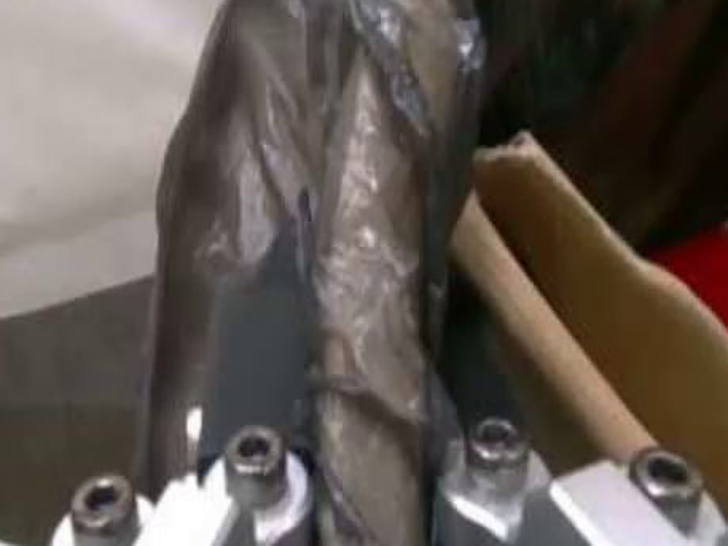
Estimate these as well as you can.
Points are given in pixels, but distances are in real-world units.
Q: distance between point column 21, row 29 and point column 266, row 214?
Answer: 0.179 meters
what is distance between point column 247, row 164 and point column 78, row 107
Answer: 0.175 meters
Estimate the real-world distance between point column 676, row 7 and point column 266, row 400.
Answer: 0.135 meters
Less than 0.25 meters between the lens and point column 266, row 400? True or false?
Answer: true
i need the depth for point column 21, row 29
Answer: 0.260 meters
